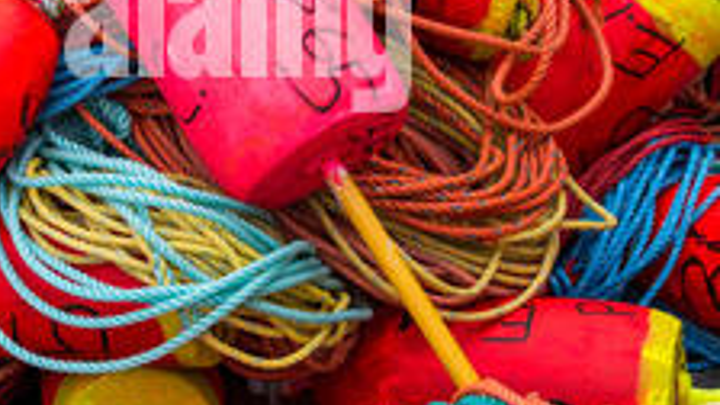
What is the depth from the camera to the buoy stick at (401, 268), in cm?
225.6
